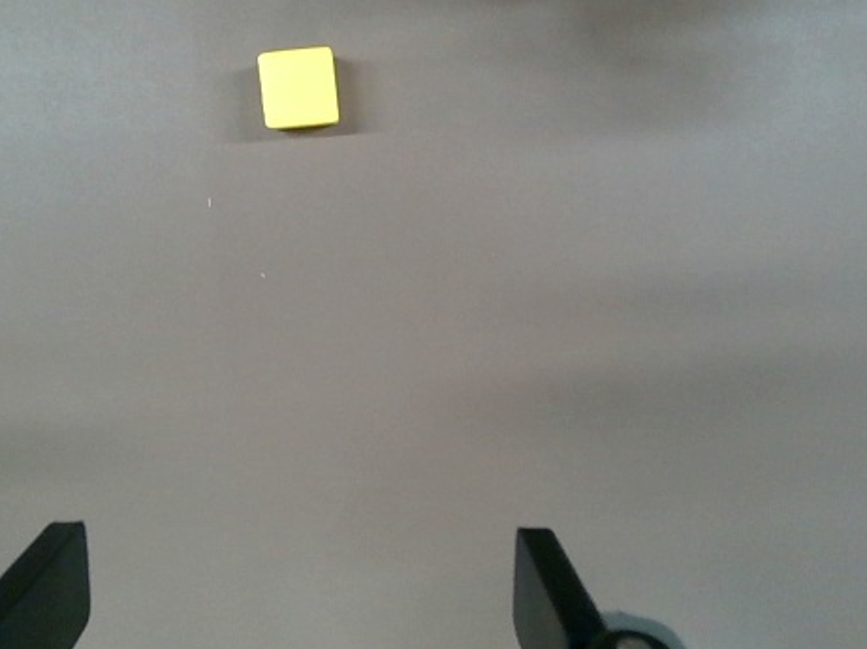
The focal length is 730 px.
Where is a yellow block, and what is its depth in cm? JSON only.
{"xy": [299, 91], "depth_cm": 48.8}
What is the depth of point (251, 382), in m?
0.575
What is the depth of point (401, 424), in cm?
58.1
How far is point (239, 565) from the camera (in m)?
0.604
